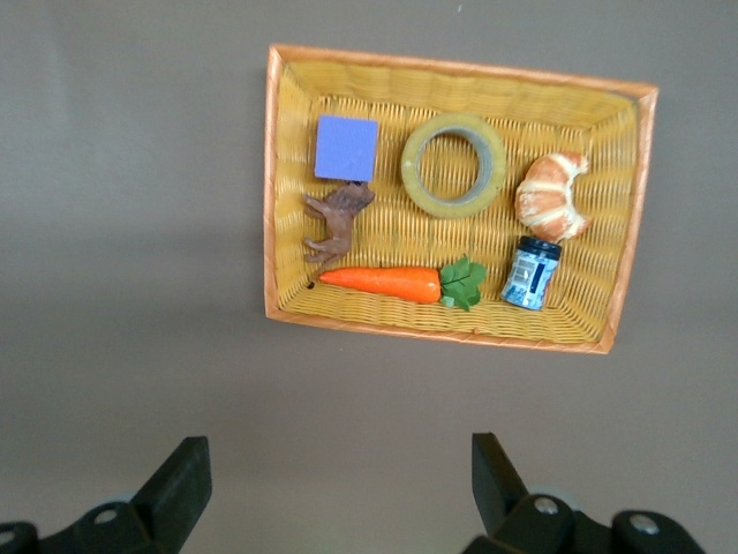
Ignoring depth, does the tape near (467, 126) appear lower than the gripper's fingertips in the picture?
No.
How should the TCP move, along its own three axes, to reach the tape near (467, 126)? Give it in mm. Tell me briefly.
Shift 114 mm right, 182 mm up and 322 mm forward.
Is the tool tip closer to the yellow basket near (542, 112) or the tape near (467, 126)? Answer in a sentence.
Among the yellow basket and the tape, the end effector's fingertips are closer to the tape.
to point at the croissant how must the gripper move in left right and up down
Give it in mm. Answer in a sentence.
The end effector points straight at the croissant after shifting 201 mm right and 100 mm up.
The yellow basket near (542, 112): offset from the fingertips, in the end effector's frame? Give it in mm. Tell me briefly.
Go 200 mm right, 202 mm up and 344 mm forward.
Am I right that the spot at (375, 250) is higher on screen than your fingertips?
Yes.
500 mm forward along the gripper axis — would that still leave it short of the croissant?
no
